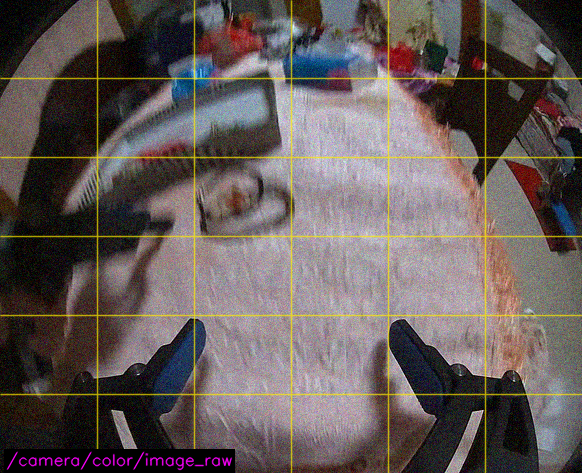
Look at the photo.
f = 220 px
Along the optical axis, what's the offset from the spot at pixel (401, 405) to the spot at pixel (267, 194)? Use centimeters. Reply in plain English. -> The spot at pixel (267, 194) sits 8.7 centimeters further back.
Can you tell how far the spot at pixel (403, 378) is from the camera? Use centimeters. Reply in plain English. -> I'd say 10.4 centimeters.
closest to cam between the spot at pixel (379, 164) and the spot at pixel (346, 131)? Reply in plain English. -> The spot at pixel (379, 164) is the nearer one.
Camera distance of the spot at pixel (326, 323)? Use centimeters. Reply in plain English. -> Close to 12.9 centimeters.
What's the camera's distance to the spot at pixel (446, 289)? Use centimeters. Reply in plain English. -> Maybe 12.2 centimeters.
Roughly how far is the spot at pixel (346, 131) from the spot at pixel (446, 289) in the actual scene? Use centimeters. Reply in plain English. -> It comes to 18.6 centimeters.
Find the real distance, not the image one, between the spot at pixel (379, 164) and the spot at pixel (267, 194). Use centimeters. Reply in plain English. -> 10.5 centimeters
